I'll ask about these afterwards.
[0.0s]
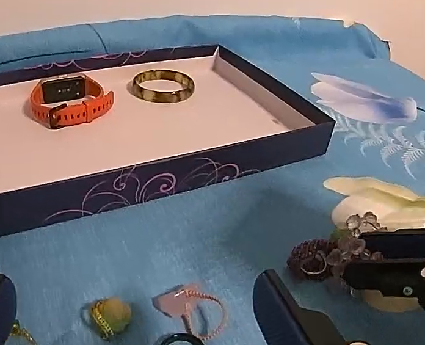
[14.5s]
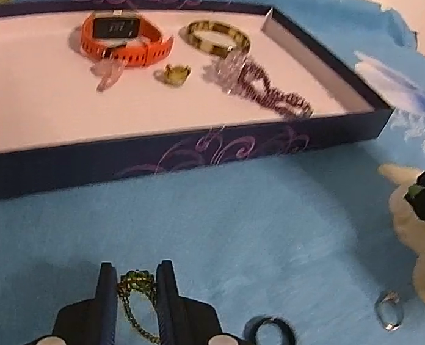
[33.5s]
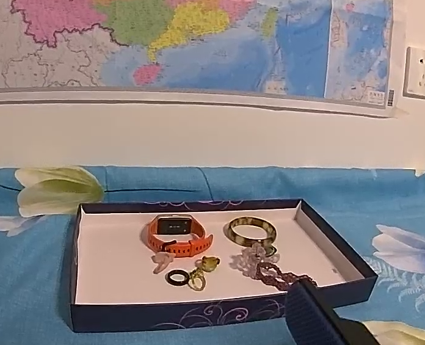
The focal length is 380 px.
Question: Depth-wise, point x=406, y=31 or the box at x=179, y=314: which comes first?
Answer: The box at x=179, y=314.

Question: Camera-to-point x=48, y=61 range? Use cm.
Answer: 44.6 cm.

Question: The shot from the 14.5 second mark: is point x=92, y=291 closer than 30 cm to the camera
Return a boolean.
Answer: True

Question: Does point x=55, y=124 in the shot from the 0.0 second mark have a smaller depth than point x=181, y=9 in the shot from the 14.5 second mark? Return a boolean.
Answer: True

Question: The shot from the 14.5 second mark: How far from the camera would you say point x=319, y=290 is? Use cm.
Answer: 17.9 cm.

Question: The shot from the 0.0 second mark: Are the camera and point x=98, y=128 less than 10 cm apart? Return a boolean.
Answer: False

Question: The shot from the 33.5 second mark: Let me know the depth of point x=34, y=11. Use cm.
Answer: 41.9 cm.

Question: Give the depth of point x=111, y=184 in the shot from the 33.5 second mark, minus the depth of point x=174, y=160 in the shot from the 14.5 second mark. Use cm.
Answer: 30.4 cm.

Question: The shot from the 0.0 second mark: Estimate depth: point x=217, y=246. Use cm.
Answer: 21.4 cm.

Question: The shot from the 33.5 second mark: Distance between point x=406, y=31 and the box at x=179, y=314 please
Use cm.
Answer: 59.5 cm.

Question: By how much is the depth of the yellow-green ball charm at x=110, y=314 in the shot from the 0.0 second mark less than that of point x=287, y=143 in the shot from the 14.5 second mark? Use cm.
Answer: 8.0 cm.

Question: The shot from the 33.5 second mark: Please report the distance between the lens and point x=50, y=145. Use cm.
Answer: 48.5 cm.

